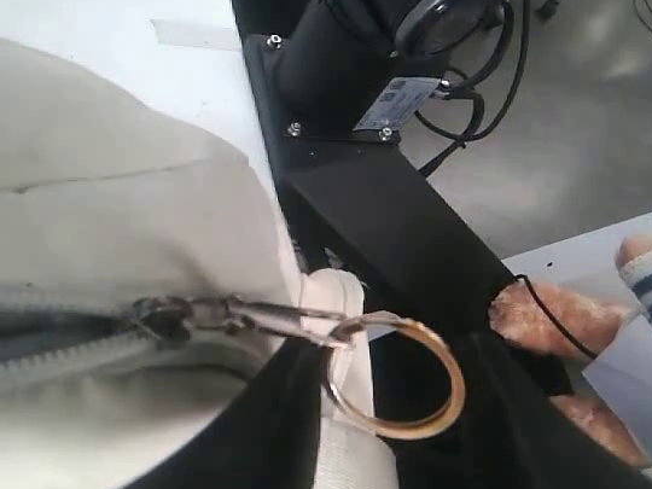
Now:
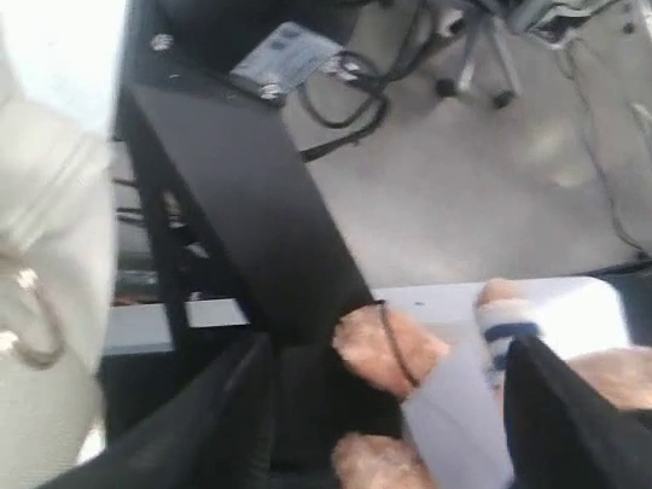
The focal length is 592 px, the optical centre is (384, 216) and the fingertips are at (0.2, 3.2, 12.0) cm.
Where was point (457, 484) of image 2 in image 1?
out of view
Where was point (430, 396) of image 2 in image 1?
[609, 363]
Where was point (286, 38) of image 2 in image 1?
[395, 88]
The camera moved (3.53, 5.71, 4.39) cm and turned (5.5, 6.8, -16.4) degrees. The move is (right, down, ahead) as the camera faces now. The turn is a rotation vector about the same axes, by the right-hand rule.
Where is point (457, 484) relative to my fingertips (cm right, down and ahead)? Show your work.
In image 1: out of view, so can't triangulate
Estimated depth ≈ 29.9 cm
Right of the camera ≈ 3.6 cm
Down from the camera ≈ 13.4 cm
Offset = (right, down, depth) - fingertips = (3.6, 13.4, 29.9) - (0.2, 3.2, 12.0) = (3.4, 10.2, 17.9) cm
Would the fingertips close on that exact spot? no
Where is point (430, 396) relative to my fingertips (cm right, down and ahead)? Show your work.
In image 1: (609, 363)
Lens distortion: small
Corrected for the turn = (609, 363) rotated by (-5.5, -6.8, 16.4) degrees = (481, 467)
Parallax in y = 467 - 396 = 71 px
Pixels from centre = 467 - 216 = 251 px
Depth = (focal length × move down - pixels from centre × move ahead) / parallax = (592 × 5.71 - 251 × 4.39) / 71 = (3380.32 - 1101.89) / 71 = 2278.43 / 71 = 32.1 cm
Right of the camera = (x - centre x) × depth / focal length = (430 - 384) × 32.1 / 592 = 2.5 cm
Down from the camera = (y - centre y) × depth / focal length = (396 - 216) × 32.1 / 592 = 9.8 cm
Offset = (right, down, depth) - fingertips = (2.5, 9.8, 32.1) - (0.2, 3.2, 12.0) = (2.3, 6.6, 20.1) cm
Would the fingertips close on that exact spot? no
